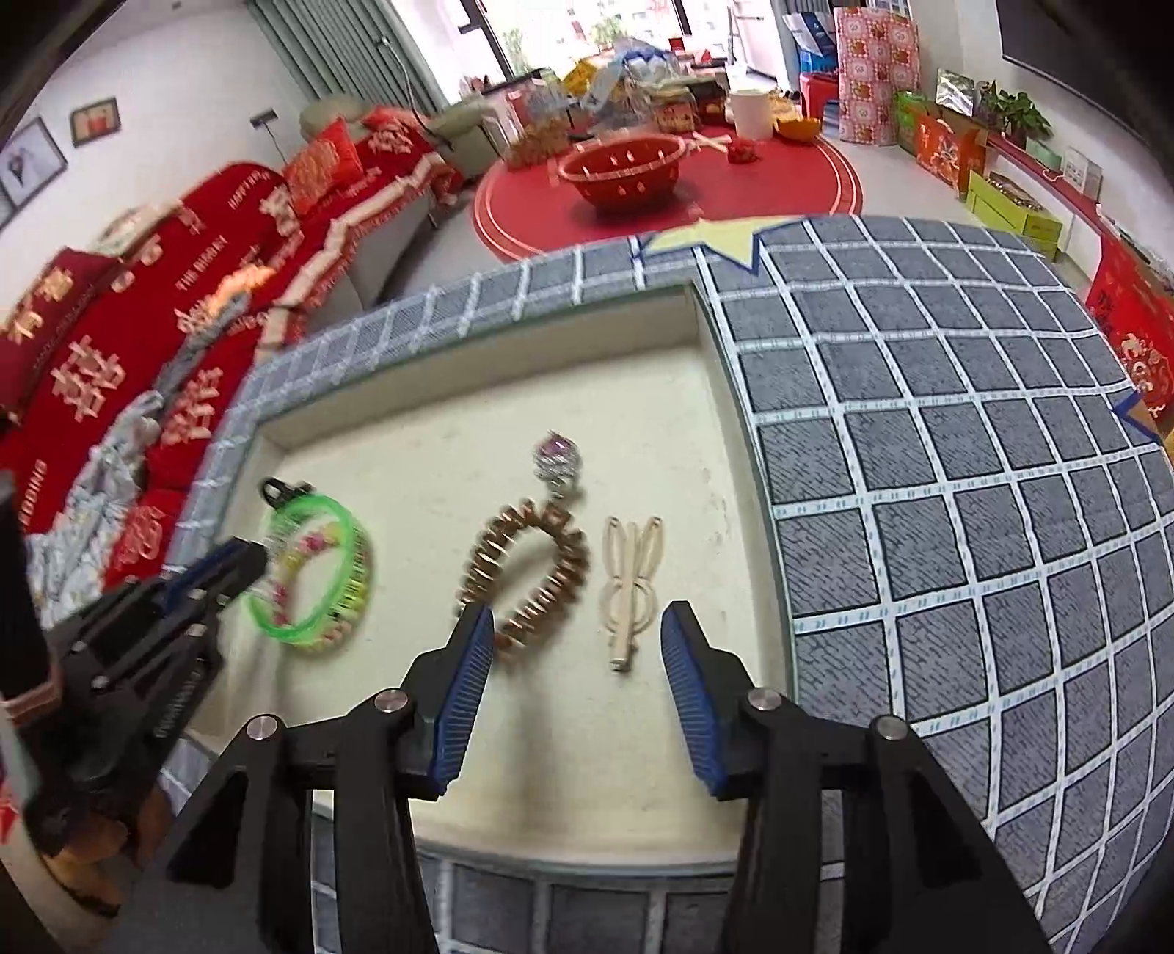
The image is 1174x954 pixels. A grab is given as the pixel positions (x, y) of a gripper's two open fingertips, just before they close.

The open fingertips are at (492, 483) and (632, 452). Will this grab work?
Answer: Yes

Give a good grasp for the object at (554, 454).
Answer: [[517, 475], [605, 458]]

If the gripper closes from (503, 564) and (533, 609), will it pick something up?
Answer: No

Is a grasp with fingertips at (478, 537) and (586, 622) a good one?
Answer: Yes

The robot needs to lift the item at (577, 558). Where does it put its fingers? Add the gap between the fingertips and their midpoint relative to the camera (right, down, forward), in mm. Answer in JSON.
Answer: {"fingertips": [[481, 506], [600, 638]], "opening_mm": 75, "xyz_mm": [-15, 24, 165]}

